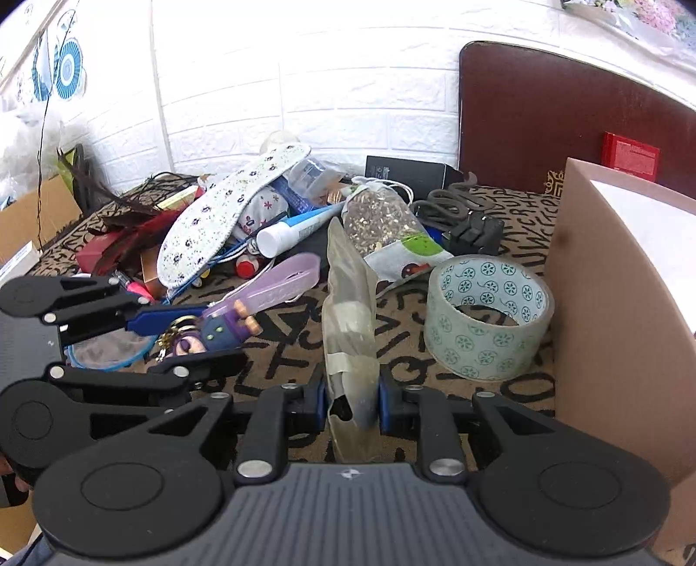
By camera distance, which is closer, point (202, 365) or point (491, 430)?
point (491, 430)

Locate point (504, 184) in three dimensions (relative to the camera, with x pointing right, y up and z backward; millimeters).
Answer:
(244, 182, -455)

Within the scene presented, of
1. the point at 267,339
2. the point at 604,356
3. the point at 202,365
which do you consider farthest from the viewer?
the point at 267,339

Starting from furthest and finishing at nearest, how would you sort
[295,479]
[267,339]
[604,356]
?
[267,339] → [604,356] → [295,479]

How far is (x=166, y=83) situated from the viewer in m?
0.497

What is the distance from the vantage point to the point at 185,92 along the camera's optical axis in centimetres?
50.6

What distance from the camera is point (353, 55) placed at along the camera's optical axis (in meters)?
0.411

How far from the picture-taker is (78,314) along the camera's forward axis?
0.122 meters

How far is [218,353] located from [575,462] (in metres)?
0.156

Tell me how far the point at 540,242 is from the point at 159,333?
13.94 inches

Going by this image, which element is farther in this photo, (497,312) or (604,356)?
(497,312)

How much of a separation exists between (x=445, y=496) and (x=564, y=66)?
1.790ft

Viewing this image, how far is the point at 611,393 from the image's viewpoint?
0.305 feet

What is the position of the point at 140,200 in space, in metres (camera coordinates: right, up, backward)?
(-0.402, 0.184, -0.499)

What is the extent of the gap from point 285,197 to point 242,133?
34.5 centimetres

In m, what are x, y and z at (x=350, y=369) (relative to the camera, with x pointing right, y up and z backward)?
(0.000, -0.026, -0.116)

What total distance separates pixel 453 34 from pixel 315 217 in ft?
1.219

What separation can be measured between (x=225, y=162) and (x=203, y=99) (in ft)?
0.486

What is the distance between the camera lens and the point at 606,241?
0.122 metres

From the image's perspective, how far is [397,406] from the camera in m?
0.093

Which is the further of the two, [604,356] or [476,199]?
[476,199]

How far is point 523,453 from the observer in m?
0.057

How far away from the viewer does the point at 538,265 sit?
275mm
